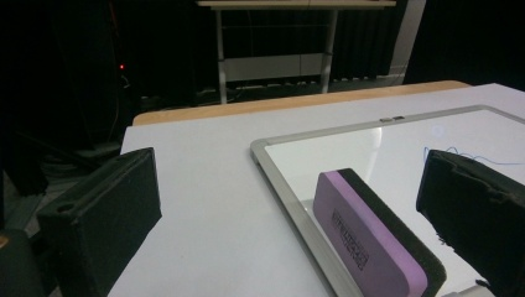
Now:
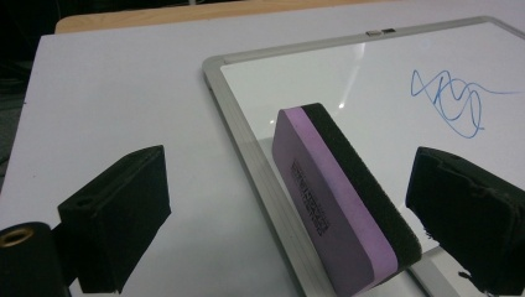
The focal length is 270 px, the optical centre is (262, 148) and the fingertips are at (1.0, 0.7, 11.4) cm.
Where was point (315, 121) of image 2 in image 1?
[348, 180]
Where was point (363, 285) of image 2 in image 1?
out of view
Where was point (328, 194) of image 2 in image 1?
[365, 230]
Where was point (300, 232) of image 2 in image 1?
[343, 271]
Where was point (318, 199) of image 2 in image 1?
[356, 237]
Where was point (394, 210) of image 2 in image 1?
[419, 241]
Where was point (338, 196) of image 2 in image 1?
[373, 230]
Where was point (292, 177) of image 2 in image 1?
[333, 225]
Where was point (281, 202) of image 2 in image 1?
[324, 248]
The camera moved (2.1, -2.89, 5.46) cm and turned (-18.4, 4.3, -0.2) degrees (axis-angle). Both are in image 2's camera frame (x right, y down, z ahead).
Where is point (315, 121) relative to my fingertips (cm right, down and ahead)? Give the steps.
Same point in image 1: (348, 180)
Lens distortion: small
With the camera's turn undone = (348, 180) rotated by (18.4, -4.3, 0.2) degrees = (327, 93)
Disparity in y = 93 - 121 = -28 px
Pixels from centre = 93 - 148 = -55 px
Depth = (focal length * move down - pixels from centre * move ahead) / disparity = (270 * (-2.89) - (-55) * 5.46) / (-28) = (-780.3 - (-300.3)) / (-28) = -480 / (-28) = 17.1 cm
Right of the camera = (x - centre x) * depth / focal length = (315 - 262) * 17.1 / 270 = 3.4 cm
Down from the camera = (y - centre y) * depth / focal length = (121 - 148) * 17.1 / 270 = -1.7 cm
From the fingertips = (right, down, depth) - fingertips = (3.4, -1.7, 17.1) - (1.0, 0.7, 11.4) = (2.4, -2.4, 5.7) cm
If I closed now, would that point be between the fingertips? no
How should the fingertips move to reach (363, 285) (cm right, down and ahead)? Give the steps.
Same point in image 1: out of view, so can't triangulate
Depth by eye: about 12.6 cm
Right of the camera = (x - centre x) * depth / focal length = (363 - 262) * 12.6 / 270 = 4.7 cm
Down from the camera = (y - centre y) * depth / focal length = (285 - 148) * 12.6 / 270 = 6.4 cm
From the fingertips = (right, down, depth) - fingertips = (4.7, 6.4, 12.6) - (1.0, 0.7, 11.4) = (3.7, 5.7, 1.2) cm
If I closed now, would that point be between the fingertips? no
